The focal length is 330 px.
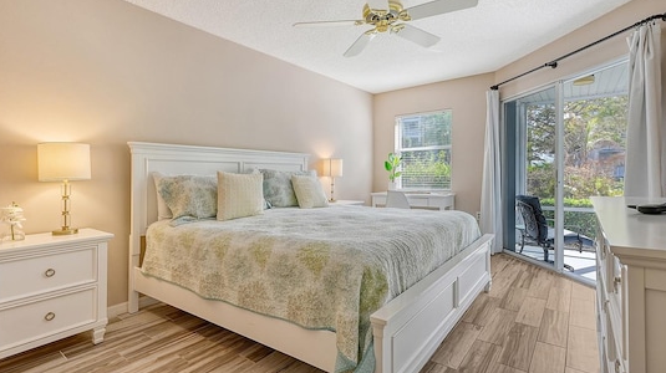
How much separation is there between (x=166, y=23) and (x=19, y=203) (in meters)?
1.87

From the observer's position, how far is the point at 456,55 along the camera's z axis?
3.97 meters

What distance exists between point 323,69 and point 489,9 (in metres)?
2.24

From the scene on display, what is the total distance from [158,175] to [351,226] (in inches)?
68.1

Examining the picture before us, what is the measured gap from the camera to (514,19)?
3.03m

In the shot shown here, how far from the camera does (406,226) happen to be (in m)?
2.30

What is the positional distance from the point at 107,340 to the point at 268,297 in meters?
1.36

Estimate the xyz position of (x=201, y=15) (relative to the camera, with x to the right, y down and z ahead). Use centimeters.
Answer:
(-120, -156, 295)

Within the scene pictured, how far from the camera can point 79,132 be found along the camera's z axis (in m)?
2.53

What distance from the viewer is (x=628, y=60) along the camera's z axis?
283 centimetres

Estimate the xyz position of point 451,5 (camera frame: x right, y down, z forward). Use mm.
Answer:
(770, -1181, 2108)

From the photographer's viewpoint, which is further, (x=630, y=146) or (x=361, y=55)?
(x=361, y=55)

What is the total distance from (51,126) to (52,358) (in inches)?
61.8

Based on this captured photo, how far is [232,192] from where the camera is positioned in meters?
2.82

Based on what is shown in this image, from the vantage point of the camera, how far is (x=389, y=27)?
258 centimetres

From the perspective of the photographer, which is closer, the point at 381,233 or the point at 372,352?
the point at 372,352

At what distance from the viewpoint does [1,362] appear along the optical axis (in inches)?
81.2

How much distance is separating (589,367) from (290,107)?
3756 mm

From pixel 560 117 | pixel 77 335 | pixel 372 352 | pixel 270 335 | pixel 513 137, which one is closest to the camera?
pixel 372 352

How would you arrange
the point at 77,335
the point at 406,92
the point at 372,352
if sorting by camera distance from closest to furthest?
the point at 372,352, the point at 77,335, the point at 406,92

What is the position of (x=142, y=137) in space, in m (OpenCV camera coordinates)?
(-1.67, -0.44, 2.90)

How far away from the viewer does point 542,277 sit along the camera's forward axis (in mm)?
3555
